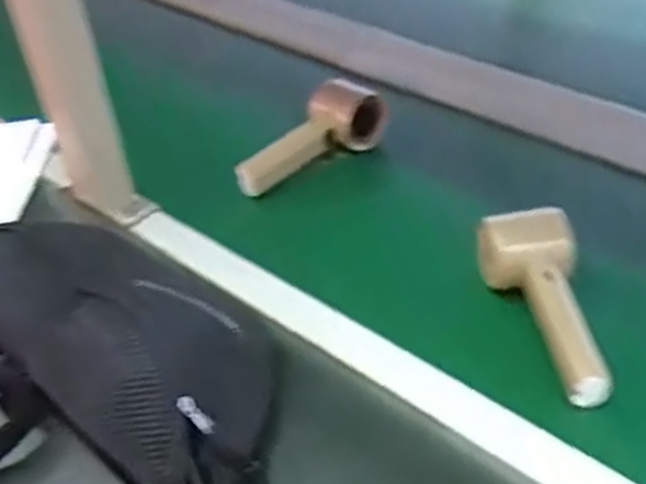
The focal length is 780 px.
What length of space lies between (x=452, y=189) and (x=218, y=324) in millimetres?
298

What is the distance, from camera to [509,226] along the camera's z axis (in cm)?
56.8

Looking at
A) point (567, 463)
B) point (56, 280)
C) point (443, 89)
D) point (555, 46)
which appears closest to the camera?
point (567, 463)

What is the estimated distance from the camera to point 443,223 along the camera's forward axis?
28.45 inches

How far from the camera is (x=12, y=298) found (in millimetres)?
617

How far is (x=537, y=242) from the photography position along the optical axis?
0.562 meters

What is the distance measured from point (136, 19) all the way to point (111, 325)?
2.500 ft

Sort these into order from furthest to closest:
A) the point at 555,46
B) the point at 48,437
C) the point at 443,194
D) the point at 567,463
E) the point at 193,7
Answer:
the point at 555,46 → the point at 193,7 → the point at 443,194 → the point at 48,437 → the point at 567,463

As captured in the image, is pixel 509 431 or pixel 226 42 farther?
pixel 226 42

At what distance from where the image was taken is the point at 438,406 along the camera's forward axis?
0.519 meters

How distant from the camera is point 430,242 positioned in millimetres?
736

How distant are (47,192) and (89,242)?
199mm

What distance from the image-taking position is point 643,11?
108.6 cm

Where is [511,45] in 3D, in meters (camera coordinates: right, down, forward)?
(0.304, -0.318, 1.246)

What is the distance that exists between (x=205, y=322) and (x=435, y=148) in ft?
1.070

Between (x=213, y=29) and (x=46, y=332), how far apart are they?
613 millimetres

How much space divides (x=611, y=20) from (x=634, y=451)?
0.755 meters

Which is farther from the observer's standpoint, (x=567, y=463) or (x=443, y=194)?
(x=443, y=194)

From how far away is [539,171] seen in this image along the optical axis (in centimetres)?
69.1

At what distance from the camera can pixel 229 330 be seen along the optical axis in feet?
1.694

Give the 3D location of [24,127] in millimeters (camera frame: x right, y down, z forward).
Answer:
(-297, -115, 788)

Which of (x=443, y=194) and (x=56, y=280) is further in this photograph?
(x=443, y=194)

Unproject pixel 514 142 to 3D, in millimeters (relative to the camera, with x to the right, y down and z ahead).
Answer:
(177, -91, 713)
